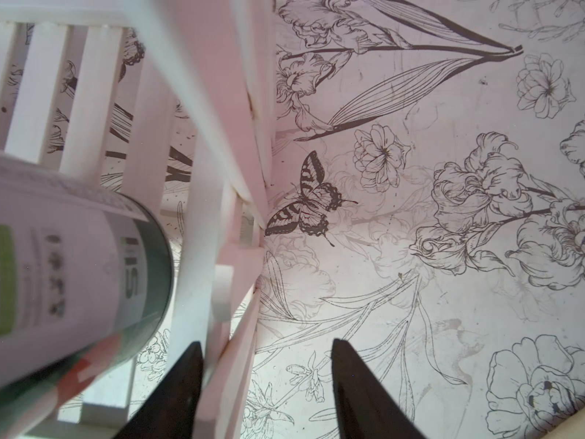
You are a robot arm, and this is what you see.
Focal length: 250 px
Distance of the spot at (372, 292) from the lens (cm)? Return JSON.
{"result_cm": 23.8}

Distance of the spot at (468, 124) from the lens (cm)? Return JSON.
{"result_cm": 26.2}

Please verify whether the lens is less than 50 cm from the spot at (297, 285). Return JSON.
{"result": true}

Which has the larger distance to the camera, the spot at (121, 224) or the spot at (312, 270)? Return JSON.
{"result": "spot at (312, 270)"}

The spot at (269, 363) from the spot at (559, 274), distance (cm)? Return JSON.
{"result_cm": 27.3}

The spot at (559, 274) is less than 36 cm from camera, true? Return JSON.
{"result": true}

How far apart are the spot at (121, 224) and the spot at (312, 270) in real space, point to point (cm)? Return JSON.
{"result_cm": 18.2}

